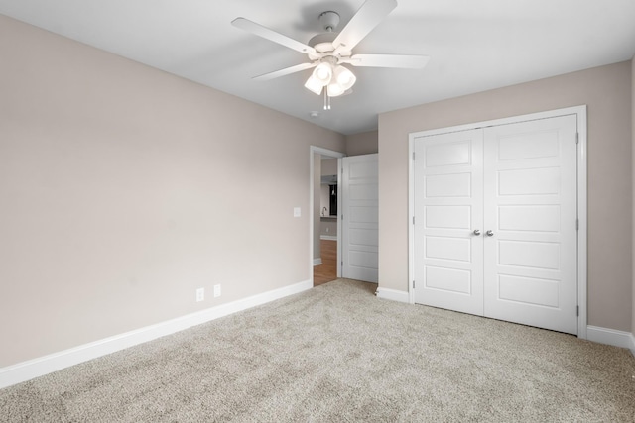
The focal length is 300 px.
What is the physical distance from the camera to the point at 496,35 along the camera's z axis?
2227 mm

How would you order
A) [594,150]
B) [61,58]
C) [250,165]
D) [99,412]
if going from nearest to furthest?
[99,412], [61,58], [594,150], [250,165]

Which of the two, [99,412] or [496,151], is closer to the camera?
[99,412]

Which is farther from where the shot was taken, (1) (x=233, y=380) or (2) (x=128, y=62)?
(2) (x=128, y=62)

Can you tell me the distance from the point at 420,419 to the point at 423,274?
2.17 meters

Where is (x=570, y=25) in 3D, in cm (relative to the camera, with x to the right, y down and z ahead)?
(174, -129, 210)

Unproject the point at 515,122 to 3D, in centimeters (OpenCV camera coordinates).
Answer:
(201, -91, 310)

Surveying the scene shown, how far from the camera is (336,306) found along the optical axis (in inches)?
143

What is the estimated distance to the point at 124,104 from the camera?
2582 mm

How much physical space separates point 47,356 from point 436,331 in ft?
10.4

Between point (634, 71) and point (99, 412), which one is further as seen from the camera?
point (634, 71)

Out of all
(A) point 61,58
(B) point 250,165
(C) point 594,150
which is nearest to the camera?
(A) point 61,58

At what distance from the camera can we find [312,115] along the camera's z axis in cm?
413

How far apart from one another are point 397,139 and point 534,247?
191 centimetres

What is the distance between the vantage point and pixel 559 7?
75.5 inches

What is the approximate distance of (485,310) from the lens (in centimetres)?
330

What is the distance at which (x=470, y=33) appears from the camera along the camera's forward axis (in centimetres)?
220

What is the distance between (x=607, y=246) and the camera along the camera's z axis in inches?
105

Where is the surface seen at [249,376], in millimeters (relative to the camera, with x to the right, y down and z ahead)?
(-473, 1153, 2121)

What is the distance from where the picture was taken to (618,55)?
252cm

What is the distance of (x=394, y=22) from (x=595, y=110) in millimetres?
2124

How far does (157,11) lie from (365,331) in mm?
3028

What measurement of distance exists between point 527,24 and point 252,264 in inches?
131
